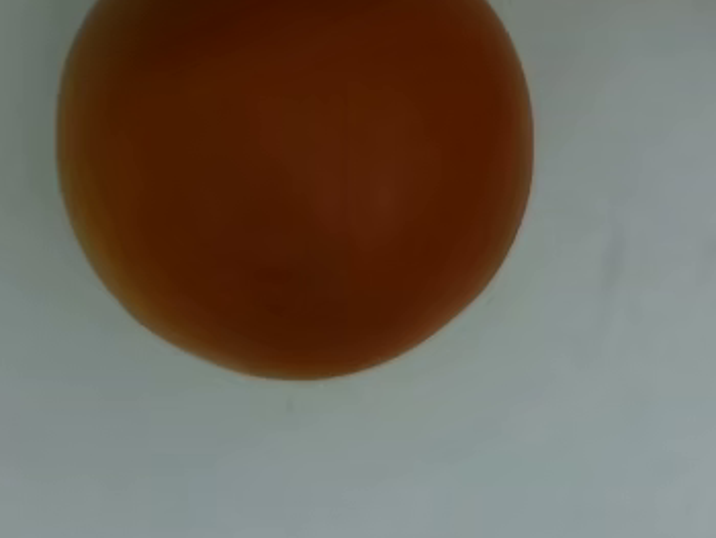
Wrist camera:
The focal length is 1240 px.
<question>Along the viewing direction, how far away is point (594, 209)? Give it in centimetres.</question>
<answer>Estimated at 19.8 cm.</answer>
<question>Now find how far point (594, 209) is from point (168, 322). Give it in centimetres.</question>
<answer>Around 7.3 cm, point to point.</answer>
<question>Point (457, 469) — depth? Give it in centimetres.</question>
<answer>I'd say 20.5 cm.</answer>
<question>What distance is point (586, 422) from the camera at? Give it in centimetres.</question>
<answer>20.6 cm.</answer>
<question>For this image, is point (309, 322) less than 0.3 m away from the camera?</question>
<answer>Yes.</answer>
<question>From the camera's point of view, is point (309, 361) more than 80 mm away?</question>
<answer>Yes.</answer>
